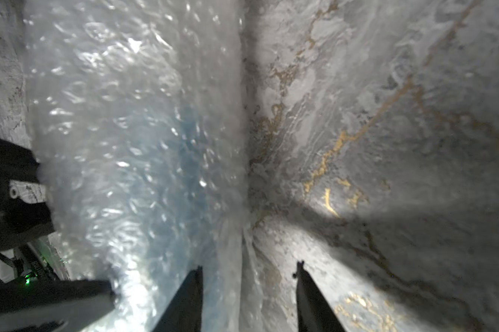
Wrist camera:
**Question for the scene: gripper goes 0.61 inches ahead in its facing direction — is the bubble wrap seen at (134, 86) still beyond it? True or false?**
True

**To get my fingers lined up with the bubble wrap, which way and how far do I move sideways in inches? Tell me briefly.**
Roughly 1.8 inches left.

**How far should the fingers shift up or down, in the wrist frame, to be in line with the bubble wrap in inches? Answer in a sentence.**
Offset is 2.5 inches up.

